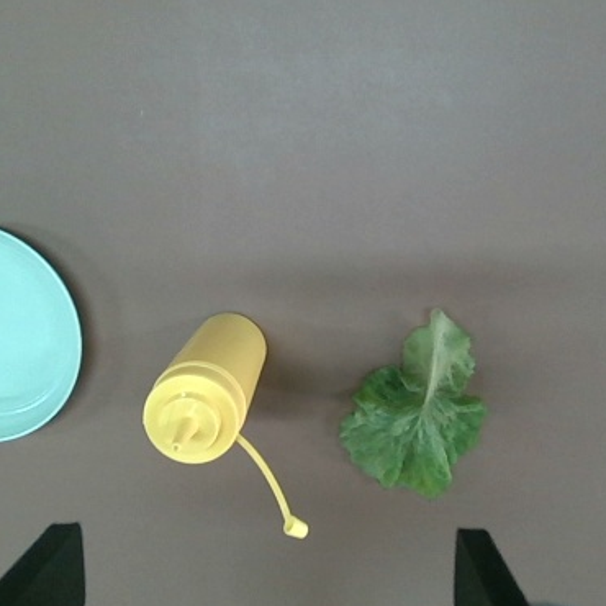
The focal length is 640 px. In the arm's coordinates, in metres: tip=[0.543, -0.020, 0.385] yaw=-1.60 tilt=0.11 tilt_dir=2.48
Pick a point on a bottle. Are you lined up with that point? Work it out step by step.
Bottle: at (198, 402)
Spot straight below the gripper: (328, 291)
Offset right in the image ≈ -0.075 m
Offset up in the image ≈ -0.039 m
Image right, in the arm's axes = (cos(yaw), sin(yaw)) = (cos(-1.60), sin(-1.60)) = (-0.029, -1.000)
Image up, in the arm's axes = (-sin(yaw), cos(yaw)) = (1.000, -0.029)
Move = offset right × image right + offset up × image up = -0.075 × (-0.029, -1.000) + (-0.039) × (1.000, -0.029) = (-0.037, 0.076) m
Target = tip + move = (0.543, -0.020) + (-0.037, 0.076) = (0.506, 0.056) m
Distance to move = √((-0.037)² + 0.076²) = 0.085 m
Lined up (within 0.02 m)? 0.085 ≥ 0.02, so no
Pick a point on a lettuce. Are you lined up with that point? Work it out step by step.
Lettuce: at (413, 425)
Spot straight below the gripper: (328, 291)
Offset right in the image ≈ 0.073 m
Offset up in the image ≈ -0.116 m
Image right, in the arm's axes = (cos(yaw), sin(yaw)) = (cos(-1.60), sin(-1.60)) = (-0.029, -1.000)
Image up, in the arm's axes = (-sin(yaw), cos(yaw)) = (1.000, -0.029)
Move = offset right × image right + offset up × image up = 0.073 × (-0.029, -1.000) + (-0.116) × (1.000, -0.029) = (-0.118, -0.070) m
Target = tip + move = (0.543, -0.020) + (-0.118, -0.070) = (0.425, -0.090) m
Distance to move = √((-0.118)² + (-0.070)²) = 0.137 m
Lined up (within 0.02 m)? 0.137 ≥ 0.02, so no
